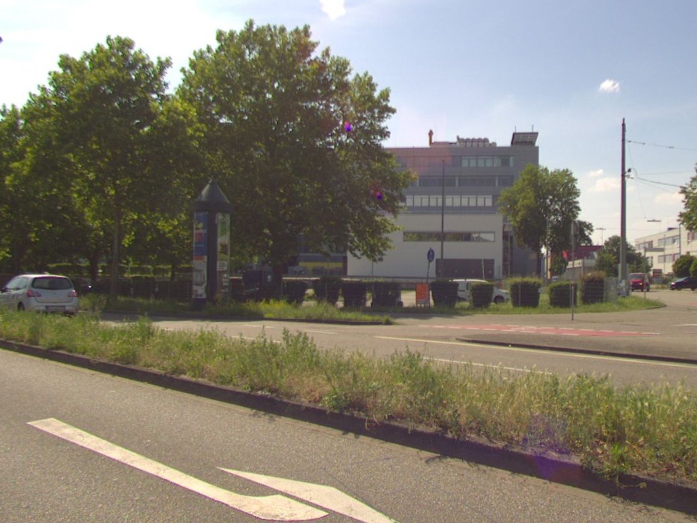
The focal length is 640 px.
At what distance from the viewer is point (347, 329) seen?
20672mm

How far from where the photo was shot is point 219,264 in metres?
26.5

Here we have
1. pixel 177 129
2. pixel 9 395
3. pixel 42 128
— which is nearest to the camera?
pixel 9 395

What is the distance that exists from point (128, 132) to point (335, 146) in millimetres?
9988

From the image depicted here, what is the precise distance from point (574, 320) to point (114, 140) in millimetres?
21078

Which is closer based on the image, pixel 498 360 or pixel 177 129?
pixel 498 360

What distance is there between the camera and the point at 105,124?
100 feet

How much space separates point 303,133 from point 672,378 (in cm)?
2718

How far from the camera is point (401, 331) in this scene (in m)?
19.7

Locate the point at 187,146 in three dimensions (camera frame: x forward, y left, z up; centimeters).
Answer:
(3164, 763, 533)

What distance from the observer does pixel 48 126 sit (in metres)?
32.5

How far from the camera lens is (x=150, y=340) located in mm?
10360

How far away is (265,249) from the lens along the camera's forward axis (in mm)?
40470

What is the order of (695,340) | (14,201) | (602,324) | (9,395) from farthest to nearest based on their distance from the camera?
(14,201) → (602,324) → (695,340) → (9,395)

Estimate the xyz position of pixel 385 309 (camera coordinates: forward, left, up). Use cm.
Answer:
(3212, -194, -233)

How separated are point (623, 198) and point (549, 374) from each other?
2879 cm

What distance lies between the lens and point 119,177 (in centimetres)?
3005

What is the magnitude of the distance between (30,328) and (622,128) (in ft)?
106

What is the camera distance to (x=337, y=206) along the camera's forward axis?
41139mm

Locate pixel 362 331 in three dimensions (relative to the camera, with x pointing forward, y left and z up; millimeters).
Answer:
(19785, -466, -2090)

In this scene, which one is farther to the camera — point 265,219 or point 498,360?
point 265,219

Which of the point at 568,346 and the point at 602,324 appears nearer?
the point at 568,346

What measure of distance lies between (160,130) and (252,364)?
2419cm
